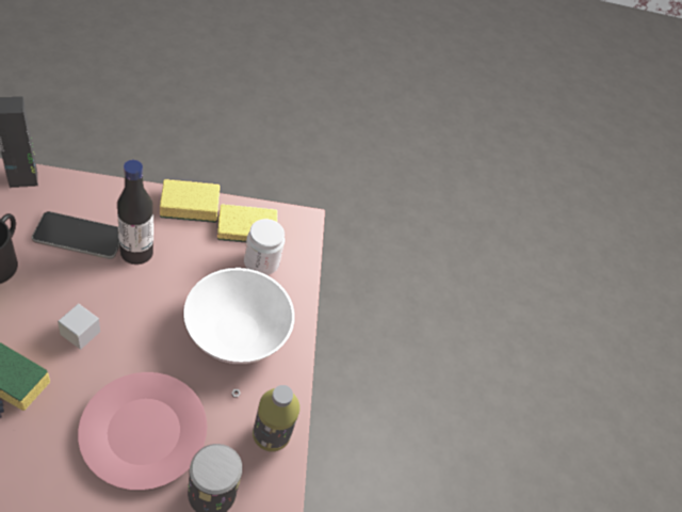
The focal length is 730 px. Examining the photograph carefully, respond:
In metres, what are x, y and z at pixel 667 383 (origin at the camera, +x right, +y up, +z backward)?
(1.091, -0.425, -2.447)

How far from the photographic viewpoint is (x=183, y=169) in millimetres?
2601

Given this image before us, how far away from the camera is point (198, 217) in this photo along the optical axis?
4.673 ft

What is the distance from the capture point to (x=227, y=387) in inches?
48.71

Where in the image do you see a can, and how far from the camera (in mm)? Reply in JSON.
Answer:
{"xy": [214, 478], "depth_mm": 1031}

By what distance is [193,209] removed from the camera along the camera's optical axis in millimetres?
1407

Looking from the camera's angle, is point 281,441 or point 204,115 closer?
point 281,441

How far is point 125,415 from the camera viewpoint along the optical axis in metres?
1.170

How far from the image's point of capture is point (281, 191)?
2.627 metres

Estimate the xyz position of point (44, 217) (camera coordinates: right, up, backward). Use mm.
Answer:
(-552, 72, -1362)

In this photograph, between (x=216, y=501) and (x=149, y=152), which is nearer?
(x=216, y=501)

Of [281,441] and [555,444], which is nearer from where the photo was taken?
[281,441]

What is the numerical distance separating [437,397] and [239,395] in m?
1.140

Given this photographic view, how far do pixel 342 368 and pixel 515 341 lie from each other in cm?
60.5

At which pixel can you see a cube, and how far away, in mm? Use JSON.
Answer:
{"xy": [79, 326], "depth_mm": 1201}

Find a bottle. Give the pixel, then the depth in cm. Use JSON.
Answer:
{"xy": [276, 418], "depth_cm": 110.2}

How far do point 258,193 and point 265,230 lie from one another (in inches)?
50.79

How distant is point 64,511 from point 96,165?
5.494 feet

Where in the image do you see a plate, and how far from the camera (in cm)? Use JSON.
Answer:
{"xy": [142, 430], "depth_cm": 116.1}

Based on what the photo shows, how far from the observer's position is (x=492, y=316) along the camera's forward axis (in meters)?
2.474

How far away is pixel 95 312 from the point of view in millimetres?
1275
